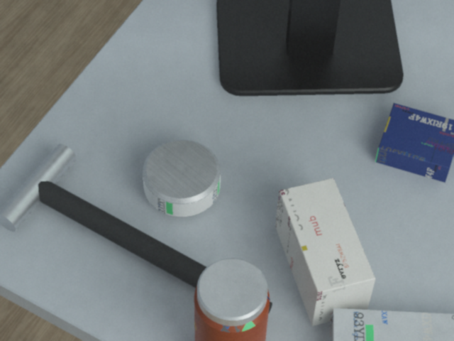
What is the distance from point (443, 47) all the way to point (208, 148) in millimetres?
339

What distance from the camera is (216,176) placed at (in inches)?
46.86

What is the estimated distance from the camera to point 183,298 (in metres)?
1.143

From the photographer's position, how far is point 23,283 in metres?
1.150

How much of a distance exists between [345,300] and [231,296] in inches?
6.35

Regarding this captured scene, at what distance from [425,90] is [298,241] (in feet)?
1.023

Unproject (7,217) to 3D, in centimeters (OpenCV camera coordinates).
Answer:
(-23.3, 4.9, 116.5)

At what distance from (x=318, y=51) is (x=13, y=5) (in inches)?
59.12

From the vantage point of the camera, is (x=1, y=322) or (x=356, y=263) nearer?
(x=356, y=263)

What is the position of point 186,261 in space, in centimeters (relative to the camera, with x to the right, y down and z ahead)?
(-4.2, 9.4, 114.0)

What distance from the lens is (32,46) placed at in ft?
8.477

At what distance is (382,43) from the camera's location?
1.336 m

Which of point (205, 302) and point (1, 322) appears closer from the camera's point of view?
point (205, 302)

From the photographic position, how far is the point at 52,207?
46.76 inches

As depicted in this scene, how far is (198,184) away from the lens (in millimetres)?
1183

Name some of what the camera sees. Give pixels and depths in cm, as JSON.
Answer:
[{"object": "jar", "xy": [231, 302], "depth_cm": 98.4}, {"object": "can", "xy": [181, 178], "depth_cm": 118.7}]

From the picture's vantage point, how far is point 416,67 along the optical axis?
132.9cm

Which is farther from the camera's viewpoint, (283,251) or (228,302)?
(283,251)
